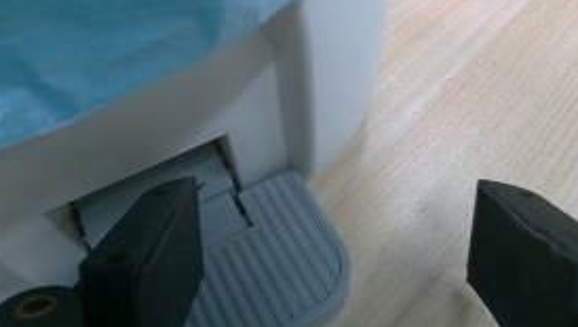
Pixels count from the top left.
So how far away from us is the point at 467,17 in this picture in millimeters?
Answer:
Its depth is about 174mm.
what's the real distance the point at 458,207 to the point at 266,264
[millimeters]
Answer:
roughly 56mm
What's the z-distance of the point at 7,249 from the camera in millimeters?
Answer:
About 98mm from the camera.
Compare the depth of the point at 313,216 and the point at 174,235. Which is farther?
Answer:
Looks like the point at 313,216.
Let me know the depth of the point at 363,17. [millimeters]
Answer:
The camera is 100mm from the point at 363,17.
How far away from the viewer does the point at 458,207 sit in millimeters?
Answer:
Looks like 125mm.
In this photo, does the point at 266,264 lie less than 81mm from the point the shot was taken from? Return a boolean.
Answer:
false
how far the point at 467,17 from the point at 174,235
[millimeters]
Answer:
Close to 146mm.
